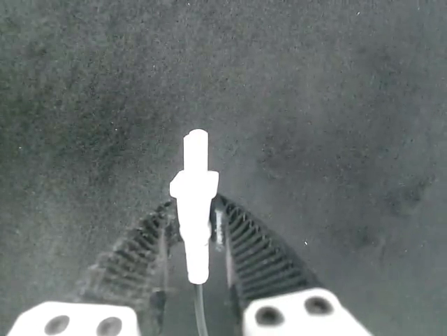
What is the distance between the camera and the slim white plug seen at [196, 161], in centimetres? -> approx. 12.2 cm
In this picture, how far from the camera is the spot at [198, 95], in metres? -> approx. 0.203 m
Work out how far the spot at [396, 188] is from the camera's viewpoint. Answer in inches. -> approx. 9.4 in
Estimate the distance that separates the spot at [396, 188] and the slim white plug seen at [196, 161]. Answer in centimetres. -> approx. 18.4 cm
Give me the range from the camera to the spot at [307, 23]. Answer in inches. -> approx. 8.2 in
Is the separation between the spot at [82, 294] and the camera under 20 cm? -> yes
